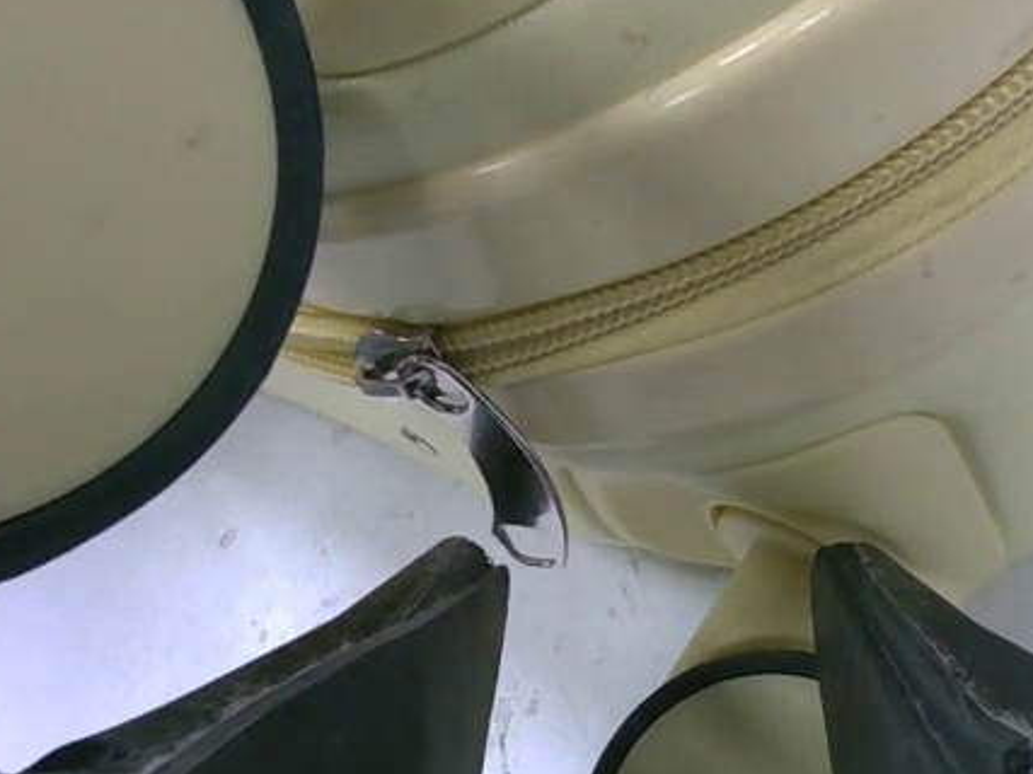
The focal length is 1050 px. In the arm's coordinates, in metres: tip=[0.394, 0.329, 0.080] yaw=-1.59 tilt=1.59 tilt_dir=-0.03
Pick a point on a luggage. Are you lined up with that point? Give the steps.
Luggage: pixel (816, 257)
Spot straight below the gripper: (655, 560)
Error right in the image ≈ 0.039 m
Error up in the image ≈ 0.002 m
Image right, in the arm's axes = (cos(yaw), sin(yaw)) = (cos(-1.59), sin(-1.59)) = (-0.019, -1.000)
Image up, in the arm's axes = (-sin(yaw), cos(yaw)) = (1.000, -0.019)
Move = error right × image right + error up × image up = 0.039 × (-0.019, -1.000) + 0.002 × (1.000, -0.019) = (0.001, -0.039) m
Target = tip + move = (0.394, 0.329) + (0.001, -0.039) = (0.395, 0.290) m
Distance to move = √(0.001² + (-0.039)²) = 0.039 m
Lined up (within 0.02 m)? 0.039 ≥ 0.02, so no
